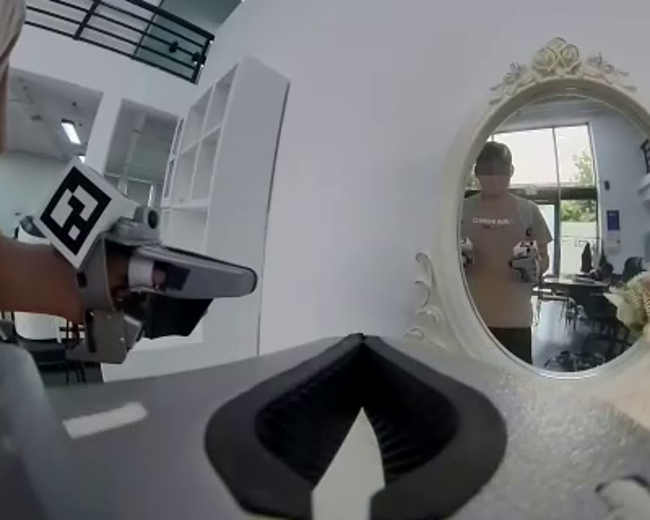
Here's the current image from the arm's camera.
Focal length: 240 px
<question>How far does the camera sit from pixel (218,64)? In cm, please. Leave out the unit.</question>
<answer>183.7</answer>
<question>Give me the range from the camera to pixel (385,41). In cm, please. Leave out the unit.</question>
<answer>56.4</answer>
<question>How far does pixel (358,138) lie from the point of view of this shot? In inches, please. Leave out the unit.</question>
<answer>25.6</answer>
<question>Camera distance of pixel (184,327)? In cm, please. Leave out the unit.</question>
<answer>23.0</answer>
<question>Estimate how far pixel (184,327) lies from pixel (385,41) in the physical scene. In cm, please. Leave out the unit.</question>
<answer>87.1</answer>
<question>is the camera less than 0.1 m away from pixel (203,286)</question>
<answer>No</answer>
